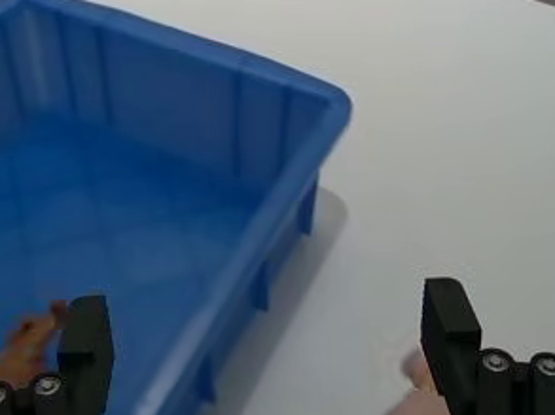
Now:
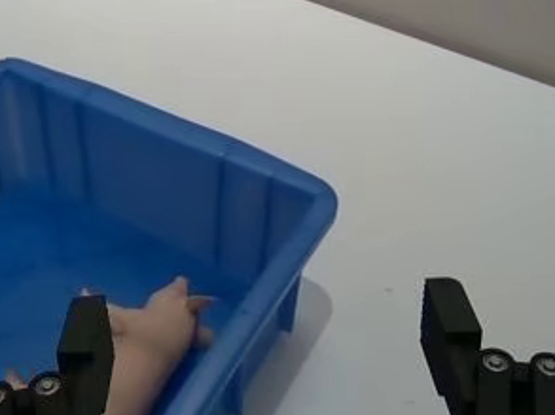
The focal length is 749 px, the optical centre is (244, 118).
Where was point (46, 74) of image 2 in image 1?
[64, 1]
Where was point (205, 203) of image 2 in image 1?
[223, 117]
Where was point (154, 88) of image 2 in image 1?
[164, 20]
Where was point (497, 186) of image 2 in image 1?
[500, 99]
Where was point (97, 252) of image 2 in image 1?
[121, 171]
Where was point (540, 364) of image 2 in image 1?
on the gripper
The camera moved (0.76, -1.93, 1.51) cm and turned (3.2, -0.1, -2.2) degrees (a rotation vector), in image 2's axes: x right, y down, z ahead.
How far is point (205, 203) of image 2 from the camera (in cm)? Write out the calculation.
In image 1: (223, 117)
Lens distortion: small
Corrected for the turn = (223, 117) rotated by (-3.2, 0.1, 2.2) degrees = (224, 158)
Disparity in y = 158 − 203 = -45 px
Pixels from centre = 158 − 118 = 40 px
Depth = (focal length × move down − pixels from centre × move ahead) / disparity = (749 × (-1.93) − 40 × 1.51) / (-45) = (-1445.57 − 60.4) / (-45) = -1505.97 / (-45) = 33.5 cm
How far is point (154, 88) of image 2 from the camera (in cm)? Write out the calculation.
In image 1: (164, 20)
Lens distortion: small
Corrected for the turn = (164, 20) rotated by (-3.2, 0.1, 2.2) degrees = (169, 59)
Disparity in y = 59 − 88 = -29 px
Pixels from centre = 59 − 118 = -59 px
Depth = (focal length × move down − pixels from centre × move ahead) / disparity = (749 × (-1.93) − (-59) × 1.51) / (-29) = (-1445.57 − (-89.09)) / (-29) = -1356.48 / (-29) = 46.8 cm
